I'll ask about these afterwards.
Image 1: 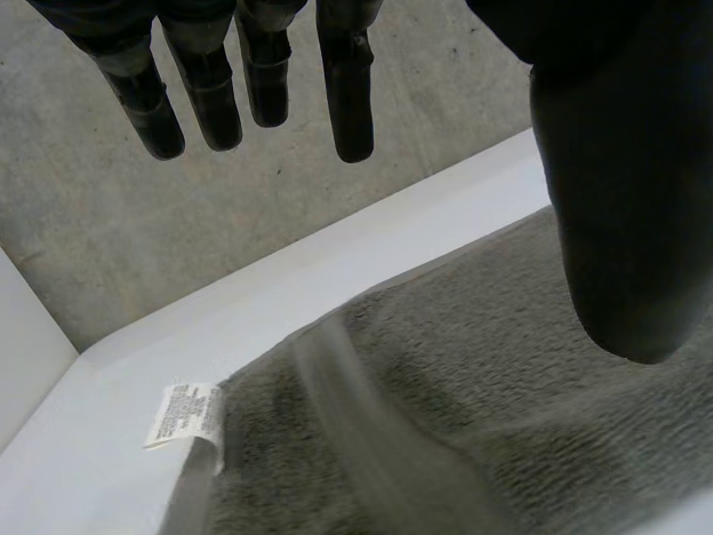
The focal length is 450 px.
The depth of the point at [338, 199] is 661 mm.
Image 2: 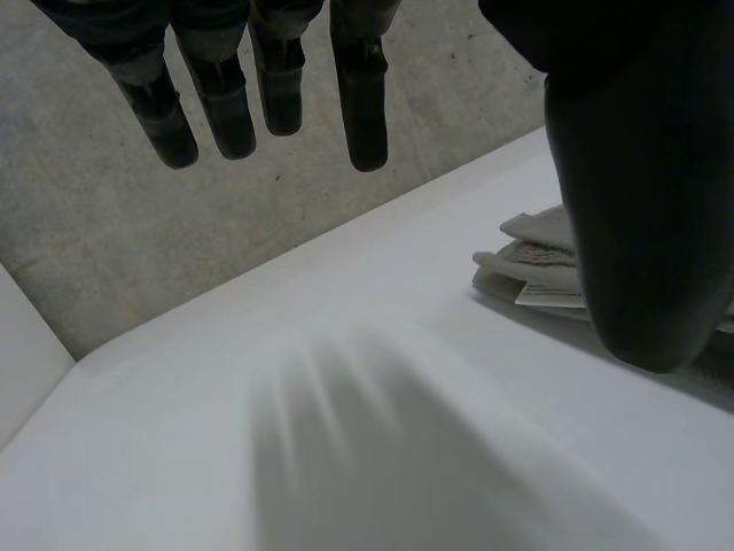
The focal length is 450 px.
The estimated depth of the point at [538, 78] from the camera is 696 mm.
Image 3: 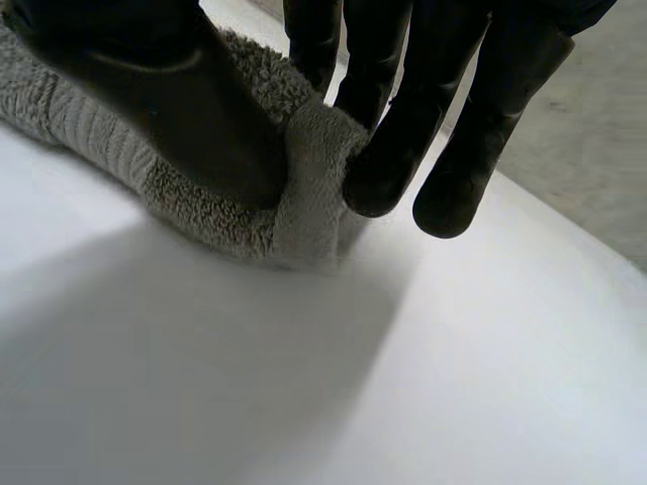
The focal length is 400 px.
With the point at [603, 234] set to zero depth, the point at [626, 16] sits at -87 mm.
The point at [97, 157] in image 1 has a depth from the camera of 569 mm.
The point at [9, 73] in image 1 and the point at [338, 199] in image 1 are 427 mm apart.
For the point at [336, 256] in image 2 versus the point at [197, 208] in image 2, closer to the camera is the point at [336, 256] in image 2.
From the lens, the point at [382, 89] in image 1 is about 640 mm away.
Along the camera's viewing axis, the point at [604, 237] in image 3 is 547 mm out.
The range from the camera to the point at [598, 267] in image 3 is 475 mm.
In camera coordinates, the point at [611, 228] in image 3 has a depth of 540 mm.
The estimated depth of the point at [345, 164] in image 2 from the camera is 652 mm.
